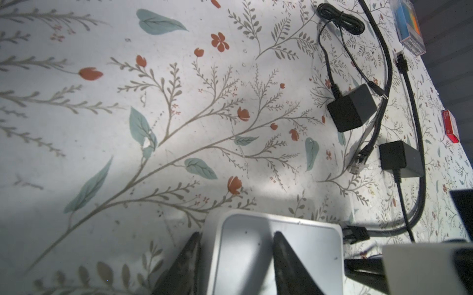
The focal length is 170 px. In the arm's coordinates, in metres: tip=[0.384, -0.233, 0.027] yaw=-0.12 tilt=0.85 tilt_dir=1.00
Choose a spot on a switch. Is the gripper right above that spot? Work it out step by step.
Switch: pixel (243, 243)
Where the gripper would land: (235, 243)
Gap right in the picture: about 0.002 m
Gap up in the picture: about 0.001 m
Picture right, in the arm's axes = (cos(yaw), sin(yaw)) = (cos(-0.12), sin(-0.12)) = (0.993, -0.120)
Picture up, in the arm's axes = (-sin(yaw), cos(yaw)) = (0.120, 0.993)
Move = gap right * picture right + gap up * picture up = 0.002 * (0.993, -0.120) + 0.001 * (0.120, 0.993) = (0.002, 0.001) m
Goal = tip + move = (0.384, -0.233) + (0.002, 0.001) = (0.386, -0.232) m
Distance to move = sqrt(0.002^2 + 0.001^2) = 0.002 m
Lined up (within 0.02 m)? 0.002 < 0.02, so yes
